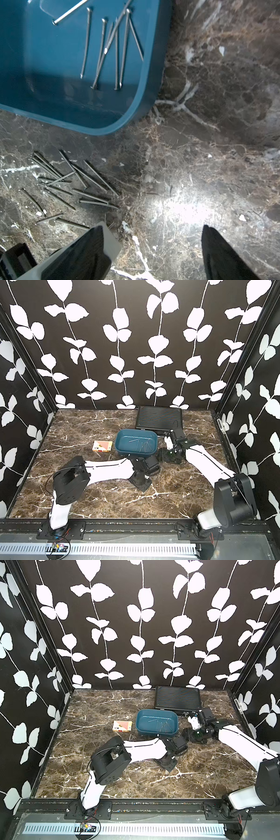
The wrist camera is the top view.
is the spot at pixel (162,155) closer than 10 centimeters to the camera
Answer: No
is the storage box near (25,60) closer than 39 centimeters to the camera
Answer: Yes
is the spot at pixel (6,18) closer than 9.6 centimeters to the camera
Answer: No
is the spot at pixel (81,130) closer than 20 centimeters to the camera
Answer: Yes
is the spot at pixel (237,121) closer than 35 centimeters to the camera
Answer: Yes
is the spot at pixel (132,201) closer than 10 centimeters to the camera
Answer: No
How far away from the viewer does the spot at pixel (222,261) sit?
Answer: Maybe 6.5 centimeters.
